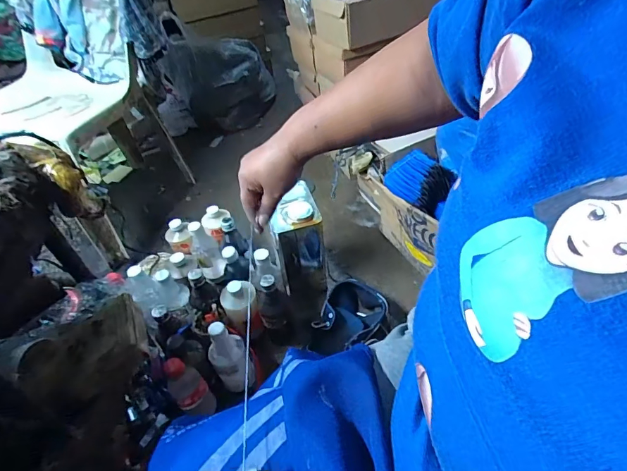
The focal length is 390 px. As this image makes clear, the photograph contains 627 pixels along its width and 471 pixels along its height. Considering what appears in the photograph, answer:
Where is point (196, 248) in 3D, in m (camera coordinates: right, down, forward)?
(-0.274, 0.030, 0.916)

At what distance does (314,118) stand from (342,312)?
516 millimetres

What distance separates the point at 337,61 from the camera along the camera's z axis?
3.384 feet

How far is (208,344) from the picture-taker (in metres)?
0.74

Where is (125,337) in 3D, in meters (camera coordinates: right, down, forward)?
(-0.240, 0.130, 0.498)

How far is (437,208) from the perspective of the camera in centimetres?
80.6

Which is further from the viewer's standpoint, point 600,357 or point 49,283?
point 49,283

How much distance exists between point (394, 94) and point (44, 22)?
1107 millimetres

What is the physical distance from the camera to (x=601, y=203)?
5.57 inches

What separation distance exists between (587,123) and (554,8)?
55mm

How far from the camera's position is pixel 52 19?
1.04 metres

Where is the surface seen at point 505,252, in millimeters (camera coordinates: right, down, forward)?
(77, 7, 157)

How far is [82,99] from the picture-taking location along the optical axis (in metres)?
1.02

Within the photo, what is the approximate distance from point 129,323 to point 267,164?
0.945 feet

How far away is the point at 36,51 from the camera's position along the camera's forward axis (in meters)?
1.04

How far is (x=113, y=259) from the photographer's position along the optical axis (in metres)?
1.07

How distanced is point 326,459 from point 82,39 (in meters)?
1.23

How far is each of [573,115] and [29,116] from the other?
117.3 centimetres

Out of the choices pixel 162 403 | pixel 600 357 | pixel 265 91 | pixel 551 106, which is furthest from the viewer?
pixel 265 91

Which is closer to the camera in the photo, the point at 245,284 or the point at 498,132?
the point at 498,132

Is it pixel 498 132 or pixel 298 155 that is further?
pixel 298 155

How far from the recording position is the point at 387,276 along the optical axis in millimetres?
957

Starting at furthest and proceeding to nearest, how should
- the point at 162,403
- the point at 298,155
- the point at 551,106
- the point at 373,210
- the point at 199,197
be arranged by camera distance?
1. the point at 199,197
2. the point at 373,210
3. the point at 162,403
4. the point at 298,155
5. the point at 551,106
